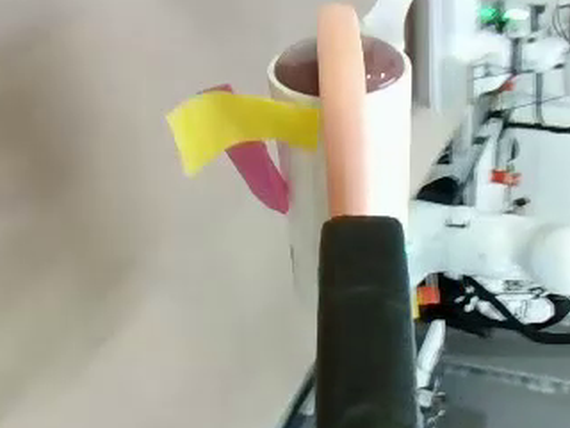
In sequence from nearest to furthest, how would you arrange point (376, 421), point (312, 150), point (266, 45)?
1. point (376, 421)
2. point (312, 150)
3. point (266, 45)

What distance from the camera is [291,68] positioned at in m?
0.183

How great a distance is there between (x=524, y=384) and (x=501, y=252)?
313.3cm

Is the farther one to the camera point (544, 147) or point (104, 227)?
point (544, 147)

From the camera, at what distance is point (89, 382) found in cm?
27.9

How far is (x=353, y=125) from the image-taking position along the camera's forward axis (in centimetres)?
15.9

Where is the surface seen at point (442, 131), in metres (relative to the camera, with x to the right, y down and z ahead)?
(0.227, -0.123, 0.917)

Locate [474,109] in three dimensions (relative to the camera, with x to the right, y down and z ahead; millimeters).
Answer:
(634, -361, 2104)

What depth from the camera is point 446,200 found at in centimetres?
240.0

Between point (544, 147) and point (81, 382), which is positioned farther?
point (544, 147)

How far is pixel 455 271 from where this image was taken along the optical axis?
1033 millimetres

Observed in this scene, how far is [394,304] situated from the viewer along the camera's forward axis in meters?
0.130

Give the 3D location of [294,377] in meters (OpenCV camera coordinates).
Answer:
(0.007, 0.131, 0.510)

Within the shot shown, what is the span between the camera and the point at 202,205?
1.150ft

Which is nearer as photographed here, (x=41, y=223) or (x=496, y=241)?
(x=41, y=223)

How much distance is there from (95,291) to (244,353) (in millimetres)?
168

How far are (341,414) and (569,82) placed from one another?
2.101 metres

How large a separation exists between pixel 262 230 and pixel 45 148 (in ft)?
0.677

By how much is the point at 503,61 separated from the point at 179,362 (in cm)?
192.2

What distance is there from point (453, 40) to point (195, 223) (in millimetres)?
673

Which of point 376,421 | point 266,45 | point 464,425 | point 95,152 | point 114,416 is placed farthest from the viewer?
point 464,425

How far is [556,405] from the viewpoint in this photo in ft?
11.596

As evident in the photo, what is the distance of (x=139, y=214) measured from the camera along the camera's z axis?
30.0 centimetres
